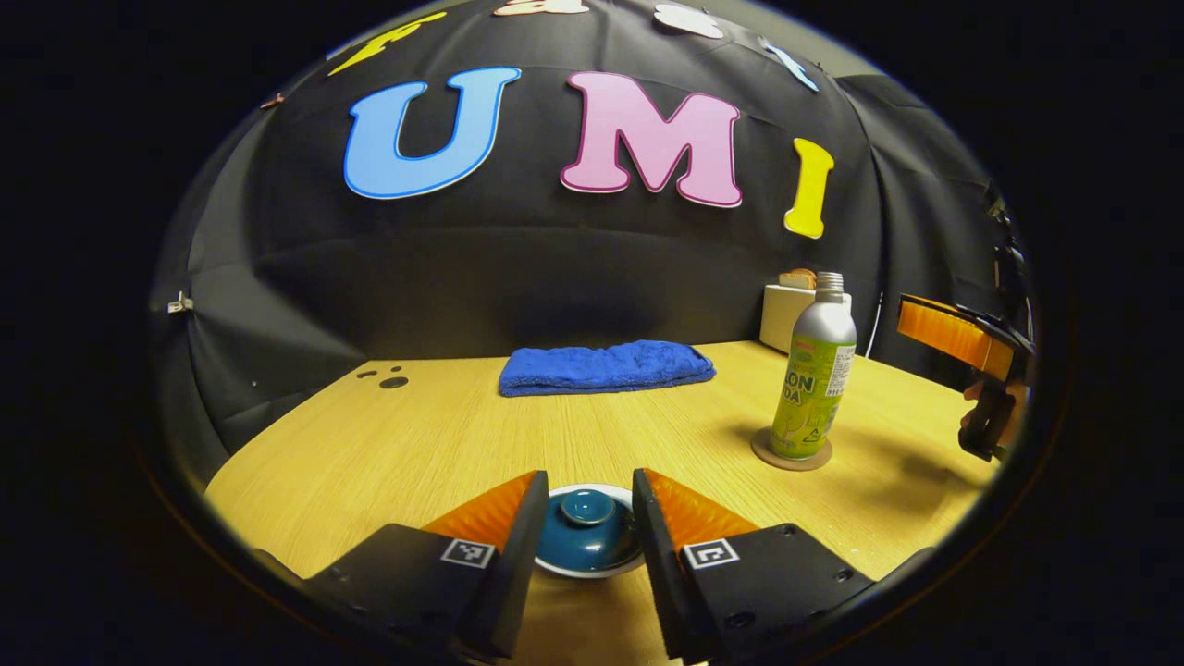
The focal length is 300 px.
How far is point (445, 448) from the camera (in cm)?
24.8
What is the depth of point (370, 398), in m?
0.35
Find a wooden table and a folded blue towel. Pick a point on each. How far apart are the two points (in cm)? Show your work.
Wooden table: at (434, 436), depth: about 26.8 cm
Folded blue towel: at (606, 364), depth: about 45.3 cm
Gap in the image plane: about 19.9 cm
Depth gap = 45.3 - 26.8 = 18.5 cm
Distance = sqrt(gap in the image plane^2 + depth gap^2) = sqrt(19.9^2 + 18.5^2) = 27.2 cm
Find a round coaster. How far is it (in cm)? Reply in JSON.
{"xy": [795, 464], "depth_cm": 19.9}
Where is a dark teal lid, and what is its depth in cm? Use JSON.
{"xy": [588, 534], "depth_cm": 10.5}
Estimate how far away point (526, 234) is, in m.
0.47
